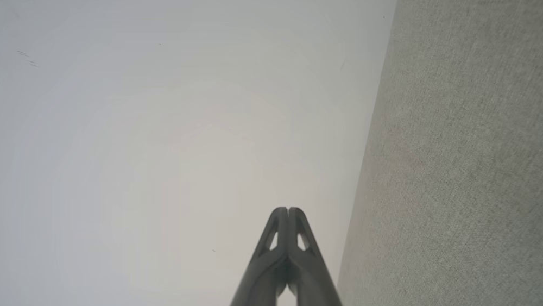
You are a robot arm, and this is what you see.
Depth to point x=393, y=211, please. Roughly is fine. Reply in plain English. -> The depth is 28 cm.
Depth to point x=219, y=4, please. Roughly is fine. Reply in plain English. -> The depth is 45 cm.
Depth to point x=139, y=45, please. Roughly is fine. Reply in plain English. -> The depth is 46 cm.
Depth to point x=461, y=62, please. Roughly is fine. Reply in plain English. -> The depth is 18 cm.
